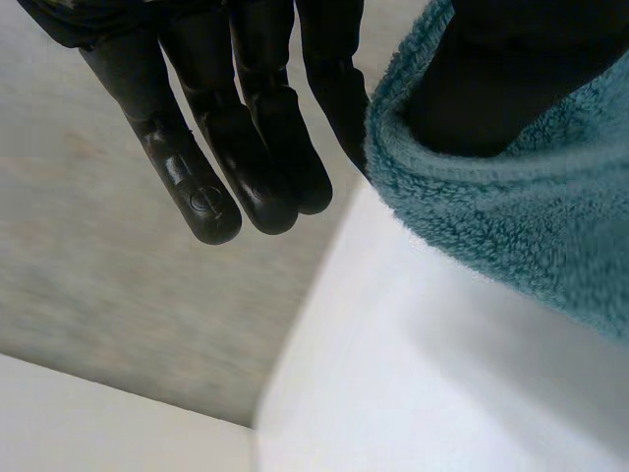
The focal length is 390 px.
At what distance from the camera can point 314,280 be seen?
0.644m

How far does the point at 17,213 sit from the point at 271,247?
0.362 metres

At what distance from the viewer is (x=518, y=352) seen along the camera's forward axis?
8.70 inches

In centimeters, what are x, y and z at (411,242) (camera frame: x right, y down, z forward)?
(9.9, 0.3, 39.7)

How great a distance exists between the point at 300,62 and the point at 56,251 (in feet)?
1.506

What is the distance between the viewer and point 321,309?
559 millimetres

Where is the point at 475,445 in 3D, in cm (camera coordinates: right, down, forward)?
(9.3, 12.0, 22.2)

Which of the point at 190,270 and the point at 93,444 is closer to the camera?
the point at 93,444

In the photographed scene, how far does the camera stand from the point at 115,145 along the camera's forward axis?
553 millimetres

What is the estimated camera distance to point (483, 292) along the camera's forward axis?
10.56 inches

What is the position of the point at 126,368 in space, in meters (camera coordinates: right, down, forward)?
(-0.295, 0.201, 0.598)

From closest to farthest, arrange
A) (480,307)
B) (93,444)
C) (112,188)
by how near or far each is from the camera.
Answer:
1. (480,307)
2. (93,444)
3. (112,188)

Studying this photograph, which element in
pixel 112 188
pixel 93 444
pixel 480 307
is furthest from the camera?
pixel 112 188

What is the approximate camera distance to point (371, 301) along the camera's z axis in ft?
1.386

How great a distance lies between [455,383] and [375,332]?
0.132 m

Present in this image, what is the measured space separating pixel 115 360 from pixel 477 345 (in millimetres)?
549

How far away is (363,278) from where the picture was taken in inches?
18.53

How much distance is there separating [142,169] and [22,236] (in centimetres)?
19.0

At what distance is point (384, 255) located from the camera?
443 millimetres

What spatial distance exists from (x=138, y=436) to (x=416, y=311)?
417mm

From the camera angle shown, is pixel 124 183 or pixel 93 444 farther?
pixel 124 183

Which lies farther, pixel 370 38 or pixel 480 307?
pixel 370 38

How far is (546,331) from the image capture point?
21.0cm
